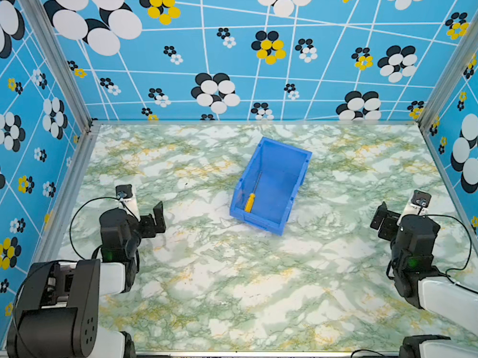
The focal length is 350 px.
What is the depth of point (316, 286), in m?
0.873
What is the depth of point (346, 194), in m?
1.045
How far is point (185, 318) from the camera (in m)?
0.827
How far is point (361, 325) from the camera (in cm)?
81.6
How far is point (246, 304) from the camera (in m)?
0.847
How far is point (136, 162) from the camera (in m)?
1.125
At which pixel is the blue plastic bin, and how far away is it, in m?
(275, 173), 1.084 m
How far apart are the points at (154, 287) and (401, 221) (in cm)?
59.1
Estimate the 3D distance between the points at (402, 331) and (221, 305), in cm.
41.6
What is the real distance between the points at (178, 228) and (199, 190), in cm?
13.3
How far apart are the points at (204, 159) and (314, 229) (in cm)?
40.3
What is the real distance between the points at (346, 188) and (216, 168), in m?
0.396
